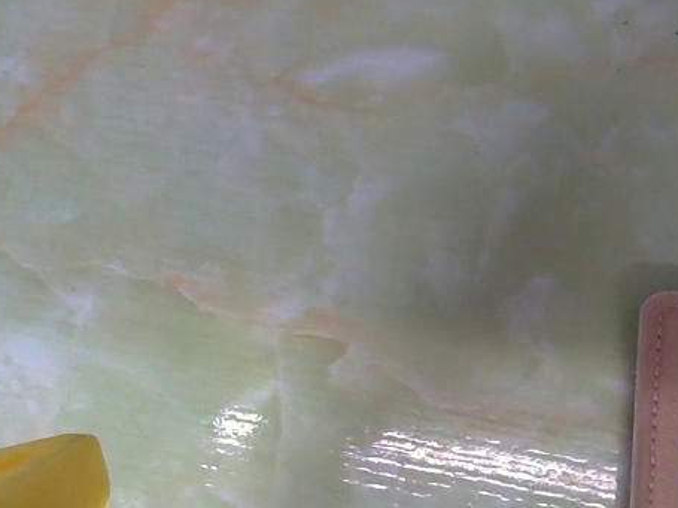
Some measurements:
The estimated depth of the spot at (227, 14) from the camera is 13 centimetres.
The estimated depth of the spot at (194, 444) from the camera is 14 centimetres.
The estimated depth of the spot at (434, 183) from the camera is 13 centimetres.
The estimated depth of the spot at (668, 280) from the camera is 12 centimetres.
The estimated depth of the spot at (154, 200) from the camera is 14 centimetres.
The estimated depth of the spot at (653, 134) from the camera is 12 centimetres.
